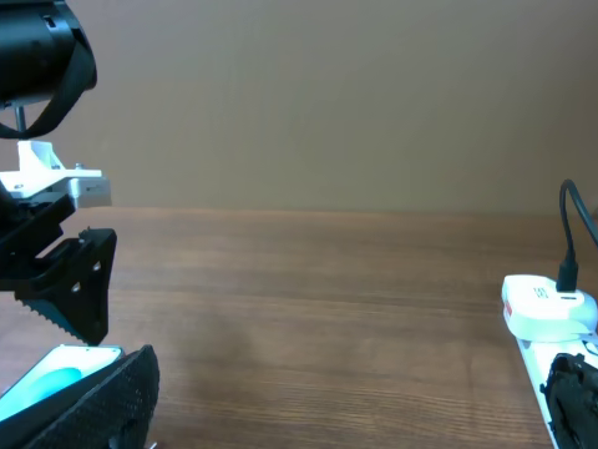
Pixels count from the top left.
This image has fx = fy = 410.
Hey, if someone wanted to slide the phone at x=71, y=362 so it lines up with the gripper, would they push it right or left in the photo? right
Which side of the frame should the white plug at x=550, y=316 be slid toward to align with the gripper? left
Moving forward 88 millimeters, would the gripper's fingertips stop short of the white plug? yes
